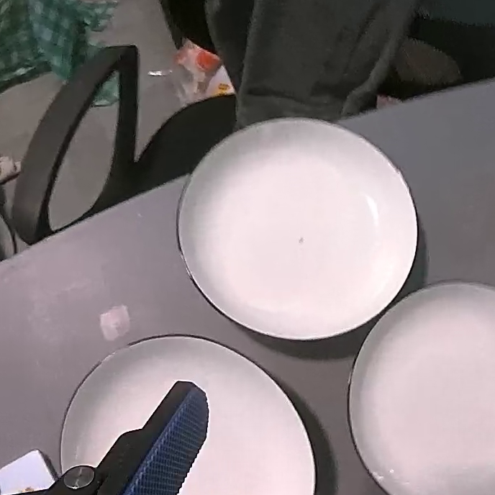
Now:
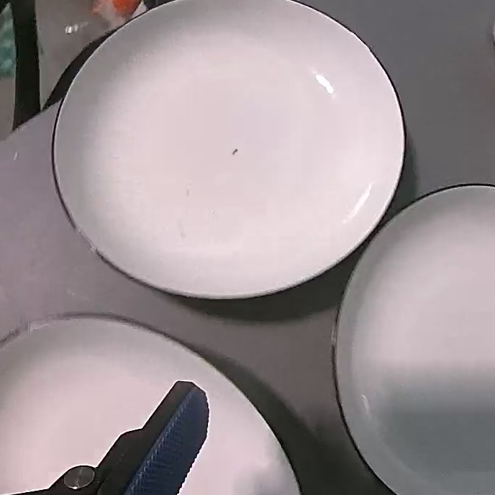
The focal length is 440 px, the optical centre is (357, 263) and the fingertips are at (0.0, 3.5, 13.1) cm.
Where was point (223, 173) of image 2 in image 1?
[293, 252]
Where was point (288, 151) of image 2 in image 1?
[337, 243]
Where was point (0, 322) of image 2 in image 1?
[122, 333]
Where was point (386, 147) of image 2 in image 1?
[402, 248]
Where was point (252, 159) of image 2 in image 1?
[313, 245]
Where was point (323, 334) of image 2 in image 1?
[344, 374]
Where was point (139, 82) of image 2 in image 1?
[241, 181]
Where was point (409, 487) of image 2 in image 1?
[397, 488]
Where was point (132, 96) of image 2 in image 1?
[236, 190]
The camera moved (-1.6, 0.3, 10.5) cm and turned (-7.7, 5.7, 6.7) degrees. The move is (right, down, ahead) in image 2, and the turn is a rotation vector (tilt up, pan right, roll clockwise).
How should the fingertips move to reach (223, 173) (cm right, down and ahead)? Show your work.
In image 1: (293, 252)
Lens distortion: too large to triangulate
Depth ~ 21.1 cm
Right of the camera ~ -6.8 cm
Down from the camera ~ -4.6 cm
From the fingertips = (right, down, depth) - fingertips = (-6.8, -4.6, 21.1) - (0.0, 3.5, 13.1) = (-6.8, -8.1, 8.0) cm
Between the fingers? no
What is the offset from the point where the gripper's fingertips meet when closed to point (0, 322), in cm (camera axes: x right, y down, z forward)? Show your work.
In image 1: (122, 333)
Lens distortion: too large to triangulate
Depth ~ 16.9 cm
Right of the camera ~ -18.3 cm
Down from the camera ~ 3.0 cm
From the fingertips = (right, down, depth) - fingertips = (-18.3, 3.0, 16.9) - (0.0, 3.5, 13.1) = (-18.3, -0.5, 3.8) cm
Between the fingers? no
